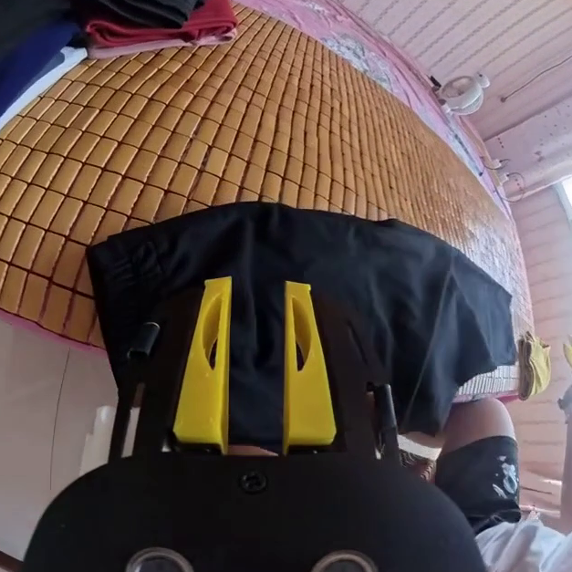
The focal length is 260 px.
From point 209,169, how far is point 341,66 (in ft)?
1.928

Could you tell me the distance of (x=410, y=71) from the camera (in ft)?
3.064

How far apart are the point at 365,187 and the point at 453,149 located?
2.562ft

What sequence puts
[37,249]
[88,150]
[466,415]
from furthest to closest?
[466,415] → [88,150] → [37,249]

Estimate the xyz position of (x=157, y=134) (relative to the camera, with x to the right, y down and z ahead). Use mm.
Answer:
(-140, -169, 232)

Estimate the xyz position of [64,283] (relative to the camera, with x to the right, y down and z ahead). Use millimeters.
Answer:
(-183, -1, 163)

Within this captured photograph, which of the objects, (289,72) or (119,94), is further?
(289,72)

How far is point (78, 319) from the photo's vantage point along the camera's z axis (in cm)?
16.7

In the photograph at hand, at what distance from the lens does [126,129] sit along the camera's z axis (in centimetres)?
21.4

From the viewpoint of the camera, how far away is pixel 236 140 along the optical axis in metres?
0.282

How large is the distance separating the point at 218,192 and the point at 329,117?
299 mm

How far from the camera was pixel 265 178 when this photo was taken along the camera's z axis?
0.291m

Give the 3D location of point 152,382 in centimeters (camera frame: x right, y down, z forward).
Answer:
(-4.0, 3.0, 6.8)

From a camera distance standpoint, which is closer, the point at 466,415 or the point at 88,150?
the point at 88,150

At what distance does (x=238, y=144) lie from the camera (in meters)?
0.282

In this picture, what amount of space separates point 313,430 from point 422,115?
3.454 ft

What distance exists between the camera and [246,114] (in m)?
0.303

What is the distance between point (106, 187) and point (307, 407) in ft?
0.826

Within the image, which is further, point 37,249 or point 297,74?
point 297,74

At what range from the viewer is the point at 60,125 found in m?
0.176

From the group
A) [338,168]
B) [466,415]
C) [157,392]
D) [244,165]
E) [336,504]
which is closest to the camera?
[336,504]

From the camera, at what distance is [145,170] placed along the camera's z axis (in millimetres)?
218

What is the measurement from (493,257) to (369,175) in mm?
651
